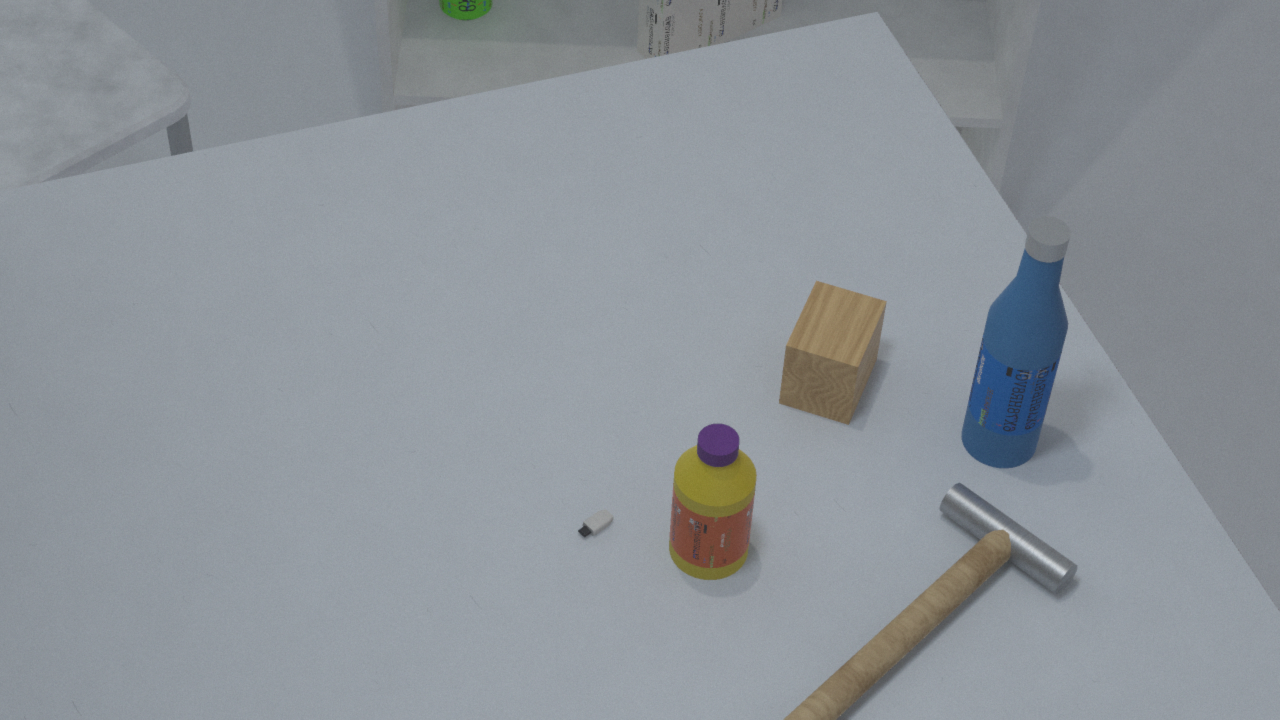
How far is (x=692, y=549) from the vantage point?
1585 millimetres

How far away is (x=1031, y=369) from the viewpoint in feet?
5.262

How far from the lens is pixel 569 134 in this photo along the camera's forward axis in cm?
193.6

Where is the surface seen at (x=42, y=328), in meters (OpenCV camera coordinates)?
(-0.487, -0.026, 1.755)

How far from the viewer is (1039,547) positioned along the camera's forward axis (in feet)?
5.265

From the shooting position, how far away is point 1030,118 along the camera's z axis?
3352 millimetres

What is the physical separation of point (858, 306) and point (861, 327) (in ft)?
0.075

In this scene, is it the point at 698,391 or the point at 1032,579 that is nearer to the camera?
the point at 1032,579

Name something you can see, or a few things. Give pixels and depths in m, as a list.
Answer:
- bottle [1019, 354]: 1.593 m

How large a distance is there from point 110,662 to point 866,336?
0.621 meters

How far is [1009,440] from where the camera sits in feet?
5.461

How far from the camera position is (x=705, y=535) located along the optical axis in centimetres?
156.7

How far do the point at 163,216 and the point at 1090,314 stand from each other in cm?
161.4

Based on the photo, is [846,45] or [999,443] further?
[846,45]

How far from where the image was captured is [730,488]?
5.054 ft

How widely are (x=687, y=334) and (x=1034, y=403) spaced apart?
30.0 centimetres

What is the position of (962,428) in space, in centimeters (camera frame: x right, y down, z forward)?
(25.6, 5.4, 170.9)

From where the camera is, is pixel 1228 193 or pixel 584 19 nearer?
pixel 584 19
